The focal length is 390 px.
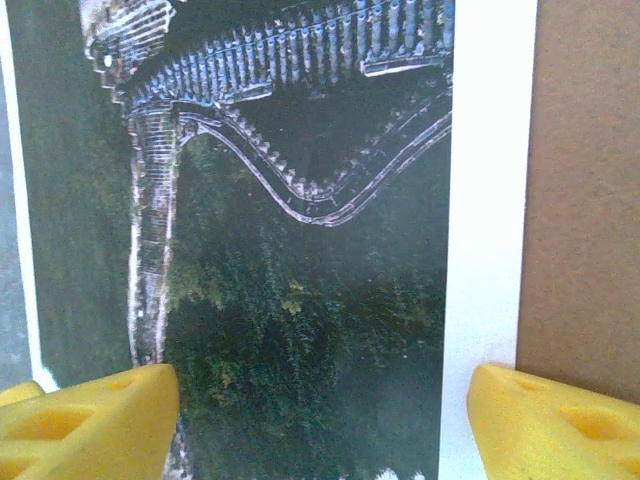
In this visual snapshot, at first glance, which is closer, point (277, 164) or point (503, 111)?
point (503, 111)

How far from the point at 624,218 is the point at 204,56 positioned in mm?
127

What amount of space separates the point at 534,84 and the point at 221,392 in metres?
0.137

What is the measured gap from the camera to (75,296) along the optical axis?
0.206 metres

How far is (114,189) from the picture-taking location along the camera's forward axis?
17.2cm

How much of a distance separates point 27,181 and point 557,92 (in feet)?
0.861

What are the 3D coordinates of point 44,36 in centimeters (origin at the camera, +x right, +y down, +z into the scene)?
(-13.7, -9.8, 18.9)

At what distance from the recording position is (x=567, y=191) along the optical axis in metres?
0.078

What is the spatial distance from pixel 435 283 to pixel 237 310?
0.071 m

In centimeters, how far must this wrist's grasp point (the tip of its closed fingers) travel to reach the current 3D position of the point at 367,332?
2.0

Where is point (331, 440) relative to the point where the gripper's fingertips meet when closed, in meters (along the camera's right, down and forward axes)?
(0.002, 0.027, 0.025)

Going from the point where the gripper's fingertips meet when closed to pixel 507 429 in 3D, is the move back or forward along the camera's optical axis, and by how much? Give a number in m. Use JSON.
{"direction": "back", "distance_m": 0.017}

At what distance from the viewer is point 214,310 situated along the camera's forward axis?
0.466ft

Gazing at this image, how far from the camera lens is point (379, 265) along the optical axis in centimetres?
10.2

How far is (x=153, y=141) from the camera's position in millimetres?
152

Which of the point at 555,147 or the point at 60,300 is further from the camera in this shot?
the point at 60,300

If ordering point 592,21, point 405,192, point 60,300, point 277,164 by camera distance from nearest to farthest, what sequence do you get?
point 592,21, point 405,192, point 277,164, point 60,300

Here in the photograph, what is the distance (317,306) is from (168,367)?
0.143ft

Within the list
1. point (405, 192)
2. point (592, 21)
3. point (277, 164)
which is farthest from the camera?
point (277, 164)

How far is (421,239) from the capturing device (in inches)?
3.75

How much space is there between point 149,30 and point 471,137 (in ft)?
0.422

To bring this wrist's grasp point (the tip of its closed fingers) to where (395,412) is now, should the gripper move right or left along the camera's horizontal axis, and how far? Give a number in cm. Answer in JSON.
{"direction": "right", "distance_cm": 1.9}

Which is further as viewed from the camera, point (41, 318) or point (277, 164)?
point (41, 318)

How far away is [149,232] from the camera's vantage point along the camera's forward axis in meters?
0.160

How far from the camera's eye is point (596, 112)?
0.075 m

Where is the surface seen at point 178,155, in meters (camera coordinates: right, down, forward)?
(-0.054, -0.030, 0.144)

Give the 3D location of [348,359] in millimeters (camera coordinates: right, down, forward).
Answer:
(7, 35, 111)
